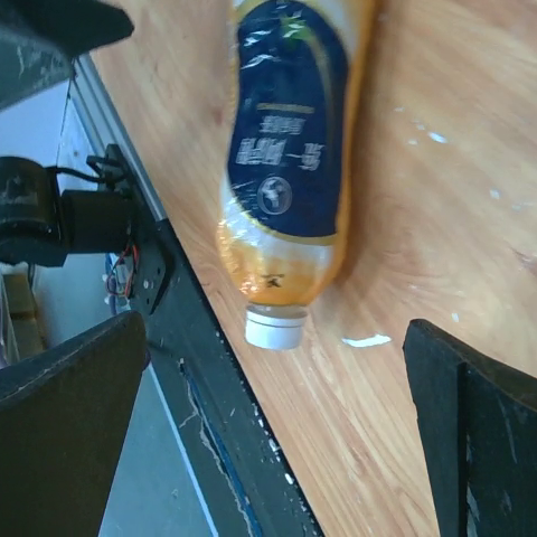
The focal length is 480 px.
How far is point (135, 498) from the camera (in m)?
0.521
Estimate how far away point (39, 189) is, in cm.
40.8
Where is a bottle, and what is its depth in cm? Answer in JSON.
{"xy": [302, 38], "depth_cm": 21.4}
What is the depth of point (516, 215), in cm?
18.6
